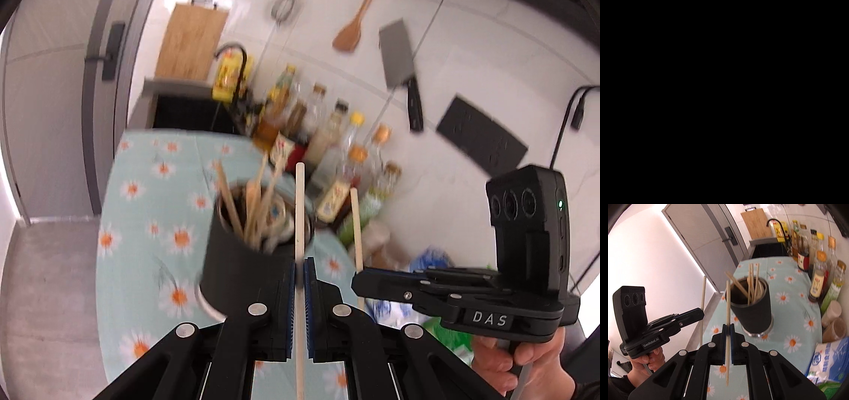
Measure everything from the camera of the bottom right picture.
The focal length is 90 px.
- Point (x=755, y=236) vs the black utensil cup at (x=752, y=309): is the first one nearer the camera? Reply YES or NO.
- NO
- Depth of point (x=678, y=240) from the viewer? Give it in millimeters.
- About 1124 millimeters from the camera.
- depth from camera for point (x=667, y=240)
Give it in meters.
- 0.957 meters from the camera.
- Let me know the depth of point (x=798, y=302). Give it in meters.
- Looks like 0.281 meters.
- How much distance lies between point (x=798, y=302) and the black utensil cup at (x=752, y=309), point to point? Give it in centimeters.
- It comes to 24.3 centimeters.
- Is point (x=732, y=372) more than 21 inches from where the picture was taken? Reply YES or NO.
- NO
